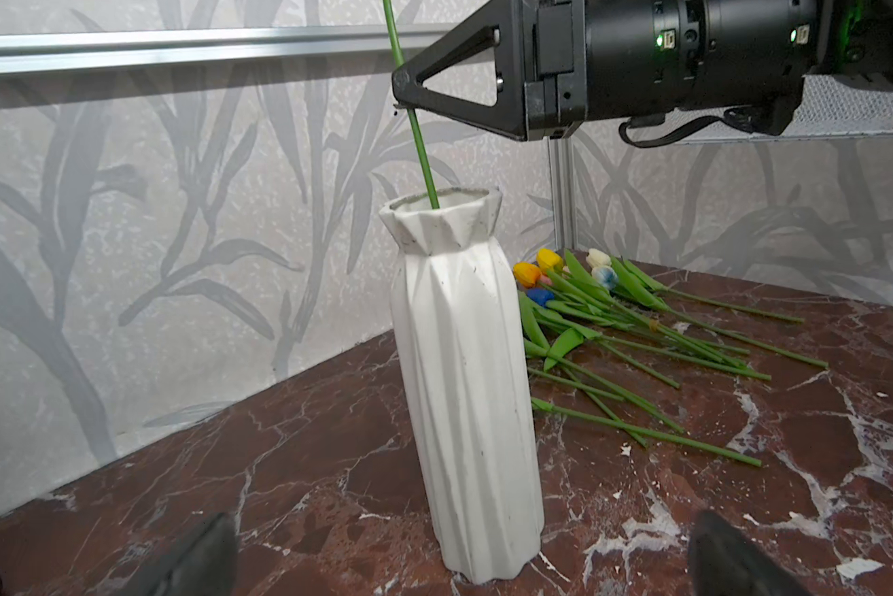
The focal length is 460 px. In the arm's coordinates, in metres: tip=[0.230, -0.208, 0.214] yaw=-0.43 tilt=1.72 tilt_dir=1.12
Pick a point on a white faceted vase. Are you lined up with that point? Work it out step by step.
White faceted vase: pixel (452, 284)
Going straight down, the gripper lands: below the picture
Gap right in the picture ≈ -0.002 m
Gap up in the picture ≈ 0.163 m
Picture right, in the arm's axes = (cos(yaw), sin(yaw)) = (cos(-0.43), sin(-0.43)) = (0.909, -0.417)
Picture up, in the arm's axes = (-sin(yaw), cos(yaw)) = (0.417, 0.909)
Move = gap right * picture right + gap up * picture up = -0.002 * (0.909, -0.417) + 0.163 * (0.417, 0.909) = (0.066, 0.149) m
New position = tip + move = (0.230, -0.208) + (0.066, 0.149) = (0.296, -0.059) m
Distance to move = sqrt(0.066^2 + 0.149^2) = 0.163 m
Lined up (within 0.02 m)? 0.163 >= 0.02, so no
